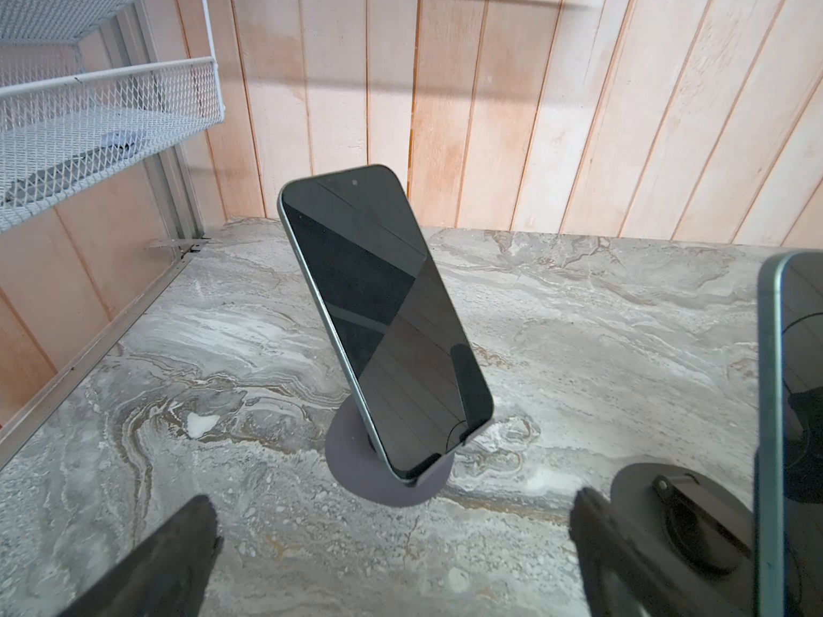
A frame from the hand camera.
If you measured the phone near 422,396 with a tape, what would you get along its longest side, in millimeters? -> I'd put the phone near 422,396 at 145 mm.
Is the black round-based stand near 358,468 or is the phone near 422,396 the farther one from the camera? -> The black round-based stand is the farther one.
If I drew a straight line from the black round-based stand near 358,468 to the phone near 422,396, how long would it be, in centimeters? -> Around 7.4 cm.
